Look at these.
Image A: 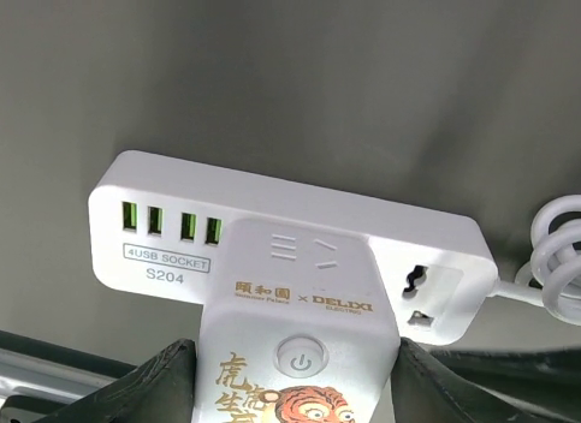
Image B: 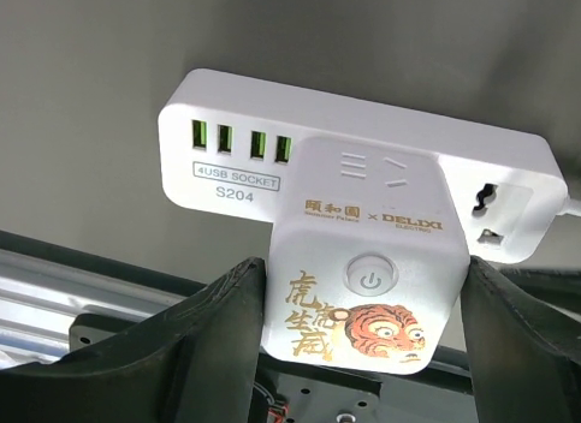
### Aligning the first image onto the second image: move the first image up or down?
up

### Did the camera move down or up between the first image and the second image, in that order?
down

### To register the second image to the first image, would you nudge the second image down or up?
down

